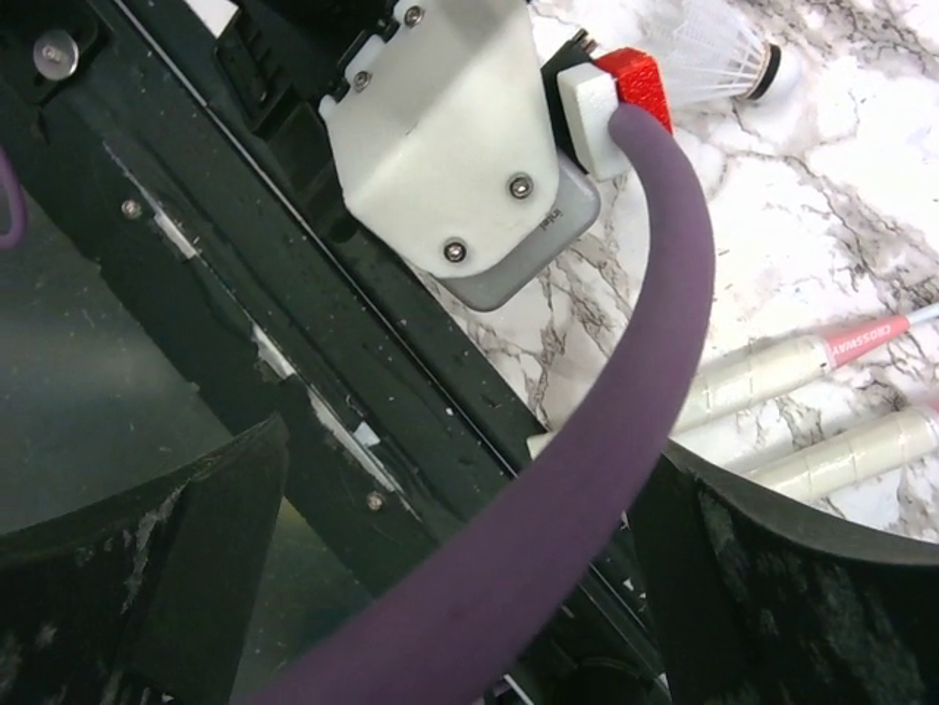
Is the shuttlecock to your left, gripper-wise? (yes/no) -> No
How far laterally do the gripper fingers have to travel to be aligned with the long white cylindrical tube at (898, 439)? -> It comes to 224 mm right.
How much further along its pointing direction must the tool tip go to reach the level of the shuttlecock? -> Close to 200 mm.
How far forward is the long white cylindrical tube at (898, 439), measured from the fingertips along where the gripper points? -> Around 71 mm forward.
